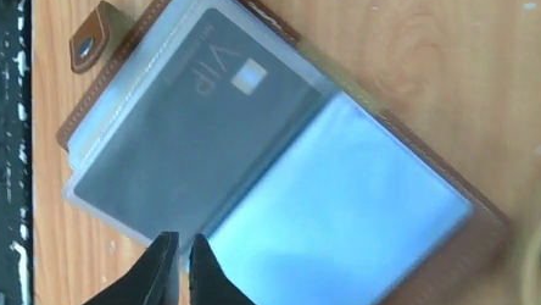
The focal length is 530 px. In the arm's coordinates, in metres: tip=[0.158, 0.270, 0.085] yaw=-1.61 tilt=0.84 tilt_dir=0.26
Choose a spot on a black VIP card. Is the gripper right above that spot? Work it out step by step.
Black VIP card: pixel (227, 105)
Spot straight below the gripper: (232, 217)
Gap right in the image ≈ -0.002 m
Gap up in the image ≈ 0.042 m
Image right, in the arm's axes = (cos(yaw), sin(yaw)) = (cos(-1.61), sin(-1.61)) = (-0.039, -0.999)
Image up, in the arm's axes = (-sin(yaw), cos(yaw)) = (0.999, -0.039)
Move = gap right × image right + gap up × image up = -0.002 × (-0.039, -0.999) + 0.042 × (0.999, -0.039) = (0.042, 0.000) m
Goal = tip + move = (0.158, 0.270) + (0.042, 0.000) = (0.200, 0.270) m
Distance to move = √(0.042² + 0.000²) = 0.042 m
Lined up (within 0.02 m)? 0.042 ≥ 0.02, so no
